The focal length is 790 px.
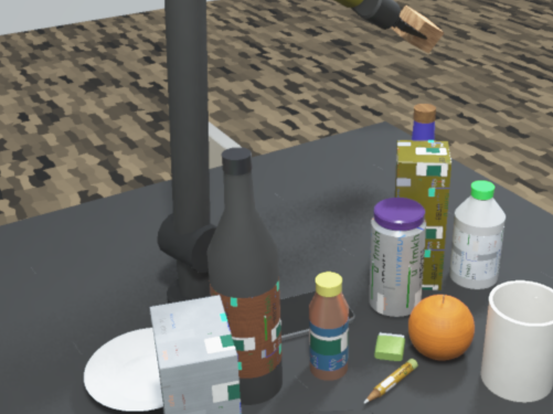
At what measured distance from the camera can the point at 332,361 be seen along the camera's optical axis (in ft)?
3.042

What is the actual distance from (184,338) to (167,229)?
289 millimetres

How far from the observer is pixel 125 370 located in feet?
3.170

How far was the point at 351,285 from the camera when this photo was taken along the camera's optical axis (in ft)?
3.636

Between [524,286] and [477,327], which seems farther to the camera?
[477,327]

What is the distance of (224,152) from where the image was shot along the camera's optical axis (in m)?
0.798

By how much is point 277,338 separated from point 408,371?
17.0 cm

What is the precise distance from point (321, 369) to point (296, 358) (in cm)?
5.3

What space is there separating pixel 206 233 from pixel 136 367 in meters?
0.182

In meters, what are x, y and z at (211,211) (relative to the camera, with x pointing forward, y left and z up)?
(1.304, 0.106, -0.007)

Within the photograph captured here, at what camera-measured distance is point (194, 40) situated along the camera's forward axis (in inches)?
34.78

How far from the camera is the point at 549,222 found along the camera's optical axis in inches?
48.70

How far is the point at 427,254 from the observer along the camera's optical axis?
106.3 cm

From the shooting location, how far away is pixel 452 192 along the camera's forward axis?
1.333 meters

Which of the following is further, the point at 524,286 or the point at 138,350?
the point at 138,350

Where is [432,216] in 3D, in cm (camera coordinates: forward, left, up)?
(103.4, -20.5, -1.3)
